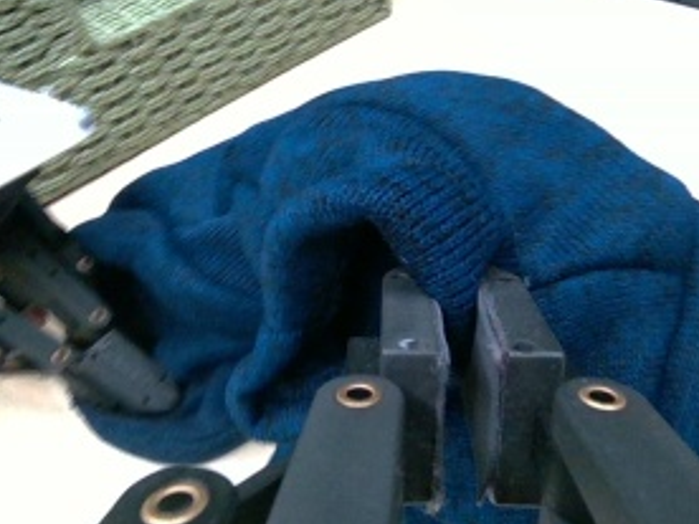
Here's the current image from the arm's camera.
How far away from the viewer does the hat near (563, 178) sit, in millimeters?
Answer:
121 millimeters
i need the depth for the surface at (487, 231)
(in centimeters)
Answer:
10.1 centimeters
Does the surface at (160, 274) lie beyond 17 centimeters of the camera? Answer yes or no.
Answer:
yes
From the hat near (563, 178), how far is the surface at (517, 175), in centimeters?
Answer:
1.3 centimeters
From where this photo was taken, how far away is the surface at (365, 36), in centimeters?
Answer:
44.0 centimeters
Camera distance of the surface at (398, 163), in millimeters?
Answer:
101 millimeters
